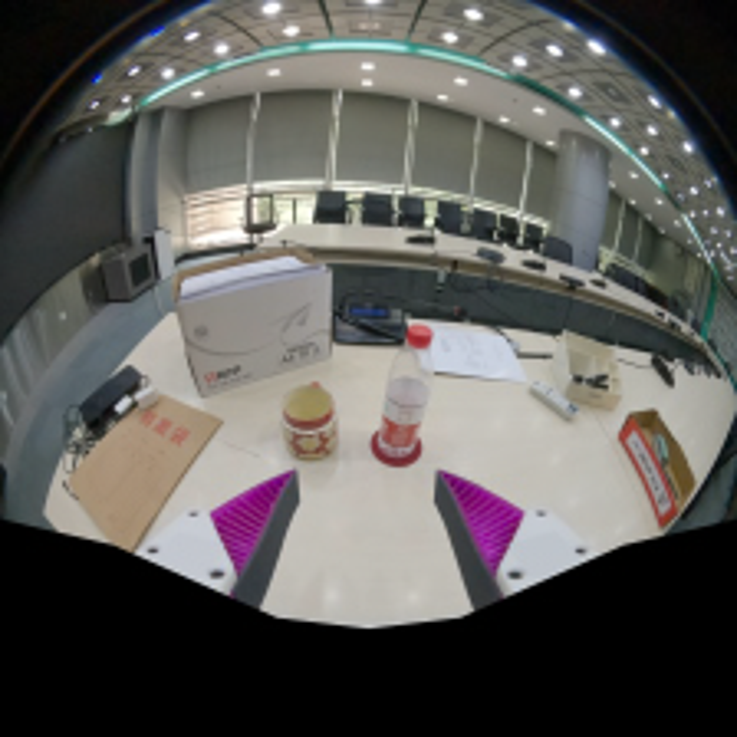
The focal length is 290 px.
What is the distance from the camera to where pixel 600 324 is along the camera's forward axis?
7.552ft

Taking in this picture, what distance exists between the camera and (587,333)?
7.741 ft

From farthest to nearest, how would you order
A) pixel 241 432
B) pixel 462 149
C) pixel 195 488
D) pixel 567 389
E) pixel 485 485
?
pixel 462 149 → pixel 567 389 → pixel 241 432 → pixel 485 485 → pixel 195 488

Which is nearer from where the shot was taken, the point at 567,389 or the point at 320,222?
the point at 567,389

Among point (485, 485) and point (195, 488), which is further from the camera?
point (485, 485)

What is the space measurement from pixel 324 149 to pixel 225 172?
5.710 feet

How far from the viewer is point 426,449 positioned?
0.489 metres

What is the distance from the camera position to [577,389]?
0.599m

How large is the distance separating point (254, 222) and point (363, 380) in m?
4.844

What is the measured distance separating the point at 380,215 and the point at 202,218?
123.84 inches

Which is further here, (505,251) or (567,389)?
(505,251)

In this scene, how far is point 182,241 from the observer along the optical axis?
3.814m

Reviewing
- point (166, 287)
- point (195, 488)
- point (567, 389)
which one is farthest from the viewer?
point (166, 287)

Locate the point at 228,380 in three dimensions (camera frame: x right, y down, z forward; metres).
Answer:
(-0.293, 0.027, 0.544)

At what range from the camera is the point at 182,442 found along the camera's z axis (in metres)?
0.428

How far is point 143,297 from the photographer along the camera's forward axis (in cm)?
275.9

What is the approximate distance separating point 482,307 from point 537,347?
124.8 centimetres

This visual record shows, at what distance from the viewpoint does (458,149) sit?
4097mm

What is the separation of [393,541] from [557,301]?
2.441m

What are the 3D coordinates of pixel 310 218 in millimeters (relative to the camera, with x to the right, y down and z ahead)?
(-1037, -2589, 4479)

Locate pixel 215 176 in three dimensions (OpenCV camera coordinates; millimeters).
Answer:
(-2652, -3272, 3527)

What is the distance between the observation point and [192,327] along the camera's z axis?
44.1cm

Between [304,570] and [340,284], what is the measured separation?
6.135ft
